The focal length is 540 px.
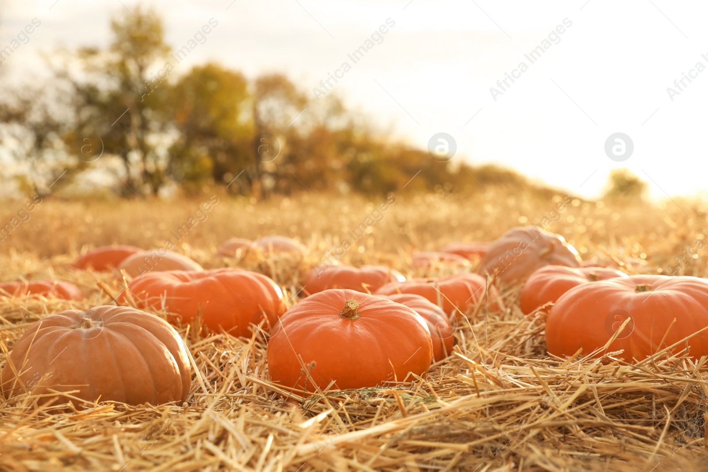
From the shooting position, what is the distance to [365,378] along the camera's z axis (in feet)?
7.30

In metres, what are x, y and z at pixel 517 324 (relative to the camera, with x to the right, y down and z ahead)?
(0.88, 0.48, 2.89)

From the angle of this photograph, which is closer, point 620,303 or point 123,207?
point 620,303

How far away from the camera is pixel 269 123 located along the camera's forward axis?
24969 millimetres

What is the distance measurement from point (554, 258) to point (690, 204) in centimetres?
395

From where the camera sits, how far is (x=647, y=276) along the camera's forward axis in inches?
114

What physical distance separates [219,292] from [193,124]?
24.2m

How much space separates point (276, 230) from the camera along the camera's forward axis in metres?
8.85

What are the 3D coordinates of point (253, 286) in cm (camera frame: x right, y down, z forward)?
(-57, 29, 306)

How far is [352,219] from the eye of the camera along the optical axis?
912 centimetres

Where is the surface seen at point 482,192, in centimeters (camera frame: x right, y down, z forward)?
(362, -123, 1520)

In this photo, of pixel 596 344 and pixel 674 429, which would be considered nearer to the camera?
pixel 674 429

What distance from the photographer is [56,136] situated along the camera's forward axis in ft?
77.8

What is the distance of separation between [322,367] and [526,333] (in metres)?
1.28

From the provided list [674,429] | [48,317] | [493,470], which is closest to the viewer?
[493,470]

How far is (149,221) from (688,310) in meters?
8.76

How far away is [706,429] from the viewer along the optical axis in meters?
1.66

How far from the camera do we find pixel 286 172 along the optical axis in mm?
24109

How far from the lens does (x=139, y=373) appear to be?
6.88 ft

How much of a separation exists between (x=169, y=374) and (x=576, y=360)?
1.82m

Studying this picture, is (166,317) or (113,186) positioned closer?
(166,317)

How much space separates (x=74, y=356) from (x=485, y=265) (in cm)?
317

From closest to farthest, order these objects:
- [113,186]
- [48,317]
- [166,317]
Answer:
[48,317]
[166,317]
[113,186]
